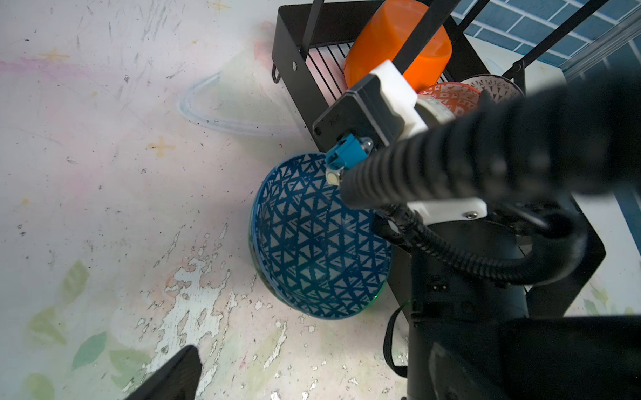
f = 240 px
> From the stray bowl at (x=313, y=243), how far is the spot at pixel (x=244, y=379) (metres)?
approx. 0.129 meters
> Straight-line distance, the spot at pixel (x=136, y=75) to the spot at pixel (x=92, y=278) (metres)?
approx. 0.206 meters
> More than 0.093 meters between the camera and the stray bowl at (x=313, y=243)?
yes
